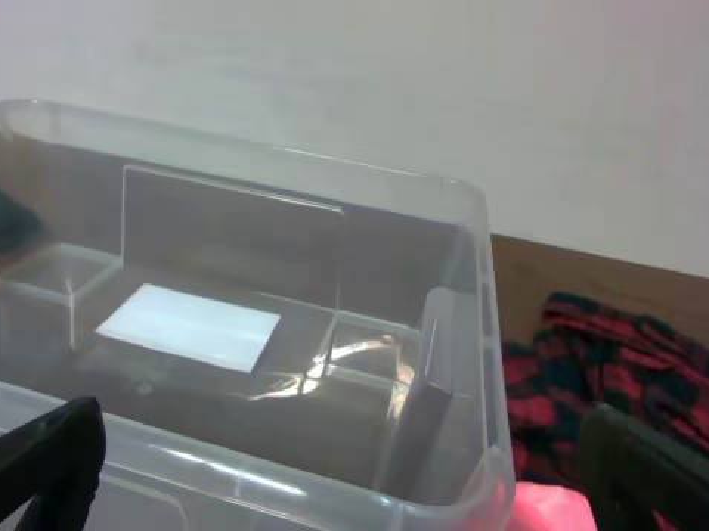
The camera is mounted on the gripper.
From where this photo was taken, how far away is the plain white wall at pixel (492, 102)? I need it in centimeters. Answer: Looks like 53.9 centimeters.
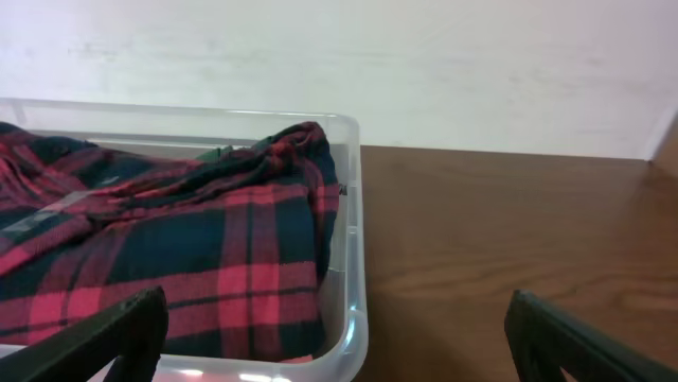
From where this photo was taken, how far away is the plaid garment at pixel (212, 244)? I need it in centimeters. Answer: Looks like 17.1 centimeters.
